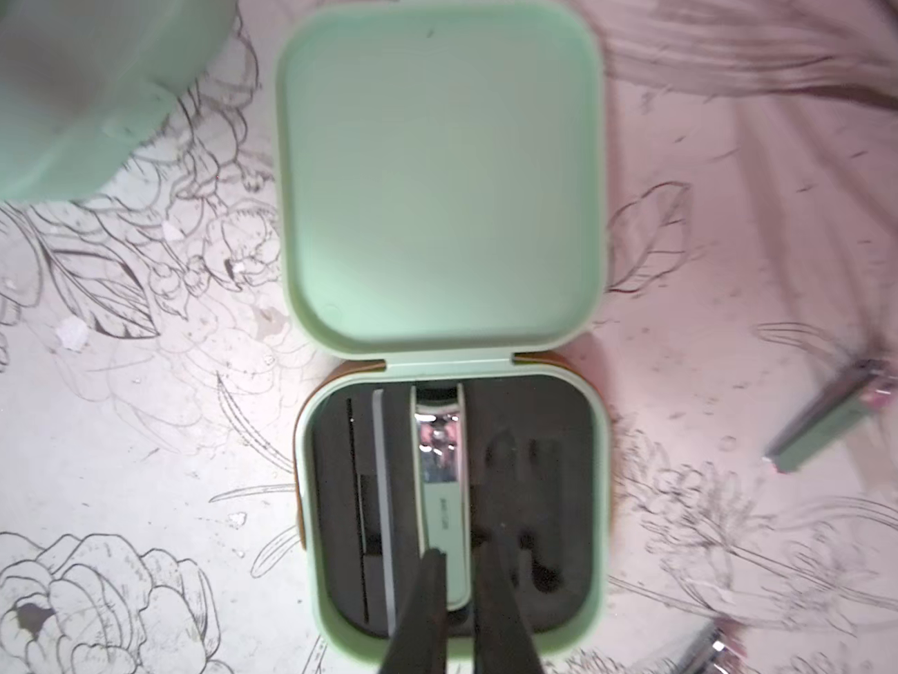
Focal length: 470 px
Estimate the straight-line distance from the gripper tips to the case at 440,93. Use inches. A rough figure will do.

approx 5in

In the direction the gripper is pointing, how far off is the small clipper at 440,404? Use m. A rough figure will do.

Something like 0.07m.

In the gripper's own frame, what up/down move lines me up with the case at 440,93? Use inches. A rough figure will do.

Shift 3in up.

